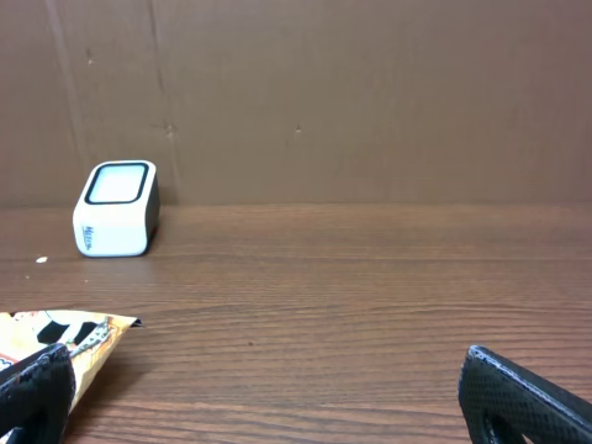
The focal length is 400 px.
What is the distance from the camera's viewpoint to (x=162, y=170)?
62.1 centimetres

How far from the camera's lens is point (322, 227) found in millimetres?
573

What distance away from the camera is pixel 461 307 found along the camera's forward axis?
1.354 ft

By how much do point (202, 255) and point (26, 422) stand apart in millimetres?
427

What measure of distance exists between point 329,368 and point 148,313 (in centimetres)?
18.7

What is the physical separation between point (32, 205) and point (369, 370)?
0.61m

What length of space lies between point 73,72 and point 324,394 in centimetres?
54.6

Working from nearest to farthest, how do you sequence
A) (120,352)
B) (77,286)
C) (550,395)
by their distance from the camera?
1. (550,395)
2. (120,352)
3. (77,286)

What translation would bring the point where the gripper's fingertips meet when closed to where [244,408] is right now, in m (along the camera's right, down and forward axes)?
(-0.031, 0.106, 0.202)

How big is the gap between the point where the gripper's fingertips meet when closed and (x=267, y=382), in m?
0.25

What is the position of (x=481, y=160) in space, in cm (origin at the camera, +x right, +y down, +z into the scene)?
(28.0, -9.3, 62.8)

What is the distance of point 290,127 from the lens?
0.60m

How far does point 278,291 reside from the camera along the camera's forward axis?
17.00 inches

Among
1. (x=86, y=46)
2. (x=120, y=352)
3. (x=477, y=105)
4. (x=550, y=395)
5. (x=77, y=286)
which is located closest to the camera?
(x=550, y=395)

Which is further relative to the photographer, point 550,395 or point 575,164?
point 575,164

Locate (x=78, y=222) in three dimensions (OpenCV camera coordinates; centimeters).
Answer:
(-26.5, 0.1, 46.5)

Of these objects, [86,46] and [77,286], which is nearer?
[77,286]

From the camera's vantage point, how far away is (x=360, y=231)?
56.2cm

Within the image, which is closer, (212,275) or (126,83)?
(212,275)

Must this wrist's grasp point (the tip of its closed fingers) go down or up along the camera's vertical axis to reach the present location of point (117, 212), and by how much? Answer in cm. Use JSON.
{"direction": "up", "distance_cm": 4.6}

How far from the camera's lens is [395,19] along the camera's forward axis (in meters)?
0.54

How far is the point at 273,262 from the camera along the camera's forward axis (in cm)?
48.4

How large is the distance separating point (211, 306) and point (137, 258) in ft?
0.48

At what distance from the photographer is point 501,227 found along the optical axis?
0.57 metres

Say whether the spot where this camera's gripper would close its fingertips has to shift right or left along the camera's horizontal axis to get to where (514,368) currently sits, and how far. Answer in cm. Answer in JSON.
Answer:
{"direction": "right", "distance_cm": 5.1}

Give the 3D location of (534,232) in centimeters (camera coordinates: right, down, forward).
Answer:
(32.0, 1.4, 56.2)

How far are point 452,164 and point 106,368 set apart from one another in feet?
1.78
